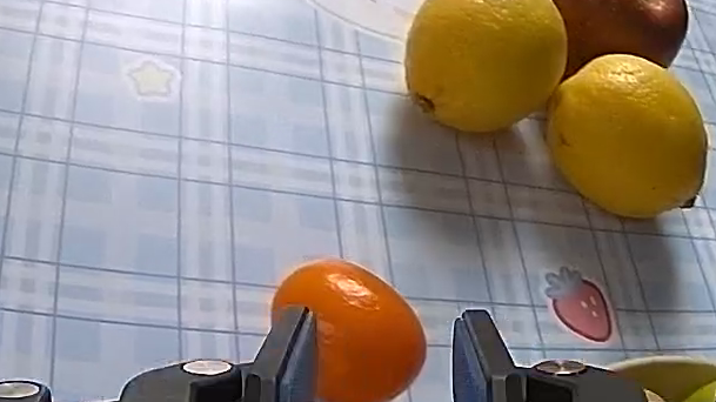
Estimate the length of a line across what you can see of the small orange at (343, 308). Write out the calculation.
True size ≈ 4.2 cm
Endpoints: (318, 260), (390, 399)
Size in pixels = √((390 - 318)² + (399 - 260)²) = 157 px
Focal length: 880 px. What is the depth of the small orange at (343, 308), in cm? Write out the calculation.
Distance = focal length · true size / size in pixels = 880 · 4.2 / 157 = 23.5 cm
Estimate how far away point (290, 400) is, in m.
0.112
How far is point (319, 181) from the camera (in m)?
0.287
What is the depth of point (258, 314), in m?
0.249
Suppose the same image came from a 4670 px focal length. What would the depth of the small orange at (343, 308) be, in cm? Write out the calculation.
Distance = focal length · true size / size in pixels = 4670 · 4.2 / 157 = 124.9 cm
